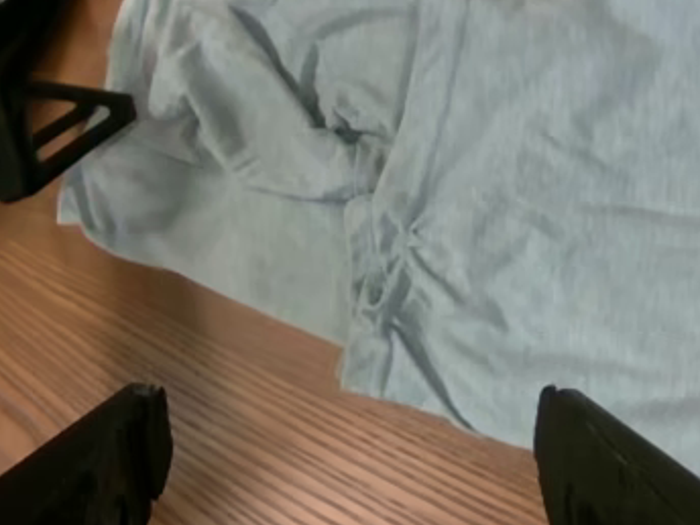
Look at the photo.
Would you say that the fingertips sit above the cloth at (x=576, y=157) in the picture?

No.

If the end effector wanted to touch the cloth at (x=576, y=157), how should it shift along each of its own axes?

0.096 m right, 0.041 m down, 0.192 m forward.

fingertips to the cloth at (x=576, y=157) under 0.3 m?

Yes.

